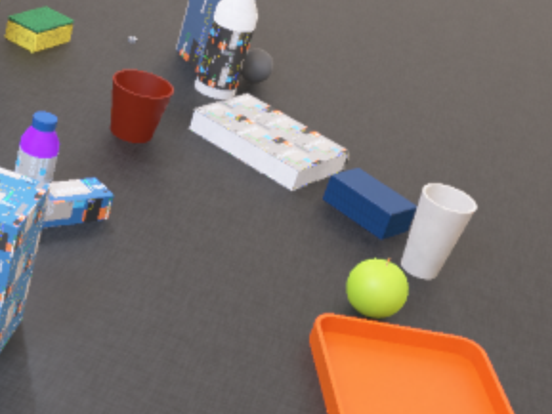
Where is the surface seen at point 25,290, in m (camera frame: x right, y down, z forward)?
(-0.261, 0.088, 1.203)

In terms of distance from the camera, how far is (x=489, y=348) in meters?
1.470

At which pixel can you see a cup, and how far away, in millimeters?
[138,111], 1643 millimeters

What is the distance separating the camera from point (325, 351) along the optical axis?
1.310 metres

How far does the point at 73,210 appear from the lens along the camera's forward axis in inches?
56.03

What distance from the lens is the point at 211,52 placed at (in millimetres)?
1870

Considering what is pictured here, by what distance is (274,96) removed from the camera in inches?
77.56

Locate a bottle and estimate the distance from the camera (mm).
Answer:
(228,41), 1851 mm

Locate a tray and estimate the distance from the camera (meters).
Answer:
(417, 401), 1.319 meters

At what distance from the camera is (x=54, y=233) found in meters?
1.404

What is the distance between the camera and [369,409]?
1.279 meters

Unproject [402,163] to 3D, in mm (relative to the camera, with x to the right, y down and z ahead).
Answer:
(195, -68, 1879)

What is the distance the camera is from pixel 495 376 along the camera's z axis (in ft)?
4.493

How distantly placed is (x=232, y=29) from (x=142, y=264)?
0.566 metres
